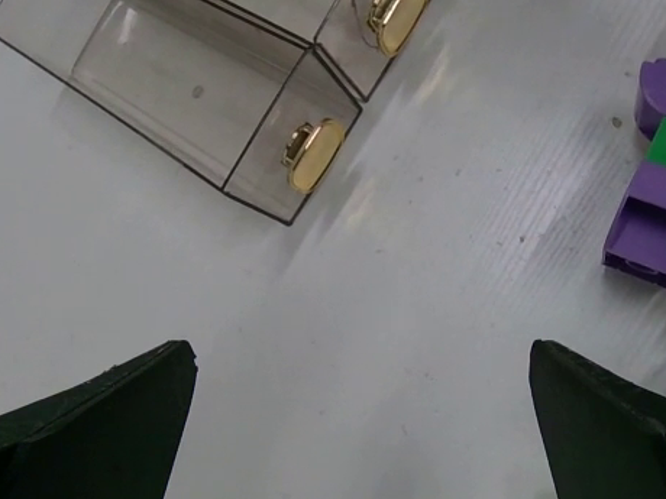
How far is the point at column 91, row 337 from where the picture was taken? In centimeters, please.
The camera is 37.0cm from the point at column 91, row 337.

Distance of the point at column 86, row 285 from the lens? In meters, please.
I'd estimate 0.381m.

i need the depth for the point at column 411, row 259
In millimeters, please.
Roughly 292mm from the viewpoint.

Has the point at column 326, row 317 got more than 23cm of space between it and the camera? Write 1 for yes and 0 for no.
1

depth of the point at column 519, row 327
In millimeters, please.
I'd estimate 262mm.

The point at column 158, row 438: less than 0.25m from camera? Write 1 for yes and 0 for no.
1

